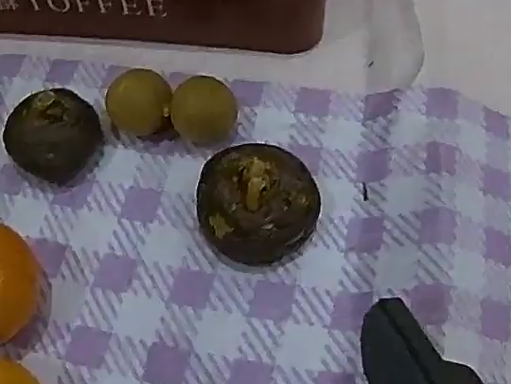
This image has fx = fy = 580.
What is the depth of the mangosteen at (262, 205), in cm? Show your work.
Real size ~ 3.8 cm
Edge pixels: (196, 205), (320, 205)
Size in pixels = 320 - 196 = 124 px
Depth = focal length * real size / size in pixels = 580 * 3.8 / 124 = 17.8 cm
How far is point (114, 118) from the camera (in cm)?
20.4
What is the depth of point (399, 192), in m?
0.183
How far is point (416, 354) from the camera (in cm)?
8.7
